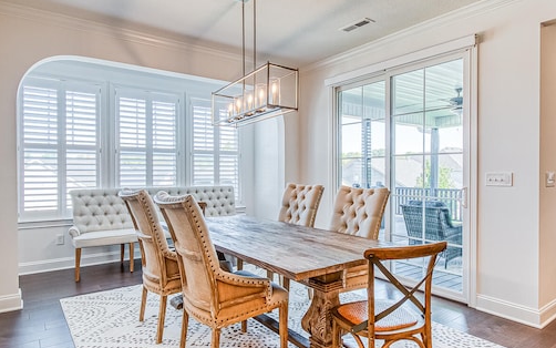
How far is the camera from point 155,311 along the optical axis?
122 inches

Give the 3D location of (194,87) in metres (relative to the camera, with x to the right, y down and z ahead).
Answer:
(-1.29, -1.34, 5.59)

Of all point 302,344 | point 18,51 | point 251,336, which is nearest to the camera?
point 302,344

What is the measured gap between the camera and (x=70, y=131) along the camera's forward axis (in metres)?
4.71

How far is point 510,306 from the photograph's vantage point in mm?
2931

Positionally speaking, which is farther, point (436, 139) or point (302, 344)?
point (436, 139)

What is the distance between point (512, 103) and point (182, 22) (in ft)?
10.2

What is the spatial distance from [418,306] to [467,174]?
193cm

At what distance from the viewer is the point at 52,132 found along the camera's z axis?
181 inches

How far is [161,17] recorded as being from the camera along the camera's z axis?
351 cm

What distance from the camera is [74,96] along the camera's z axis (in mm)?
4730

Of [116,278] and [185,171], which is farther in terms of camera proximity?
[185,171]

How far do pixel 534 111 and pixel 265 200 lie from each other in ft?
12.6

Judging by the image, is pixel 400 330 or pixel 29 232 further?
pixel 29 232

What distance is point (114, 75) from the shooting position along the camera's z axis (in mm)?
4980

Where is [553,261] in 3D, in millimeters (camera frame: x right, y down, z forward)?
(2286, 722, 2964)

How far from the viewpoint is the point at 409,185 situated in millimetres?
3818

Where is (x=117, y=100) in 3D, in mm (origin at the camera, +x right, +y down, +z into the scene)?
(-2216, -1019, 5023)

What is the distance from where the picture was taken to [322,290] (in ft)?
6.77

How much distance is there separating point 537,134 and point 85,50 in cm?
413

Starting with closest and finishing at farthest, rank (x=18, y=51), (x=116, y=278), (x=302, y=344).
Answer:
(x=302, y=344) < (x=18, y=51) < (x=116, y=278)

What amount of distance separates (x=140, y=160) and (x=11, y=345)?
119 inches

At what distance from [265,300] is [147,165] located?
146 inches
